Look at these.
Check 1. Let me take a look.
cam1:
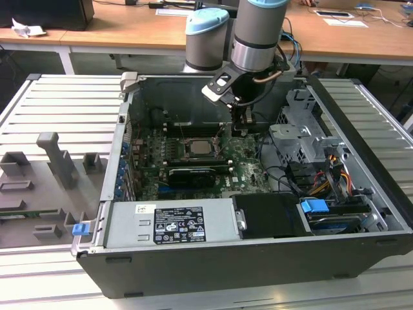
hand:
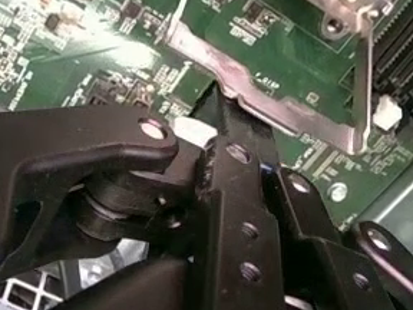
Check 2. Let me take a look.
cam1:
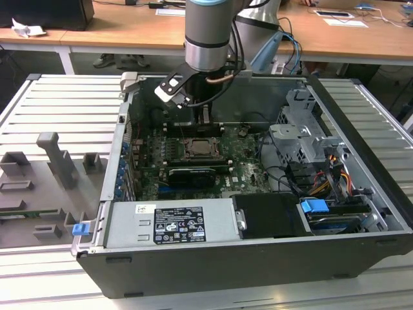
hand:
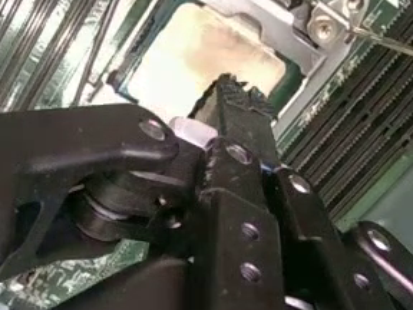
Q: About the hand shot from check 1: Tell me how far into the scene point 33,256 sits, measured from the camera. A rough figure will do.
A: approximately 4 inches
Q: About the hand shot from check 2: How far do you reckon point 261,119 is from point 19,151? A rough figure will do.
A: approximately 3 inches
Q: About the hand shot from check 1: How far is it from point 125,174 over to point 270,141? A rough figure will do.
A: approximately 2 inches
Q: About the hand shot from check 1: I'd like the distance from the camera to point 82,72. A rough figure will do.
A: approximately 8 inches
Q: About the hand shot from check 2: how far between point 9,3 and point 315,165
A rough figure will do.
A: approximately 5 inches
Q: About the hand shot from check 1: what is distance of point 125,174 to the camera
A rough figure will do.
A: approximately 4 inches
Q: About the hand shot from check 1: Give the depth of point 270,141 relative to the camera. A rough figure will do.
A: approximately 6 inches
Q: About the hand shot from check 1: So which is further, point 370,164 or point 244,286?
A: point 370,164
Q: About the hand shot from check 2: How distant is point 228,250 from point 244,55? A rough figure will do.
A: approximately 4 inches
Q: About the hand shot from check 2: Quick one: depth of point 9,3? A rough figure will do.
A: approximately 7 inches
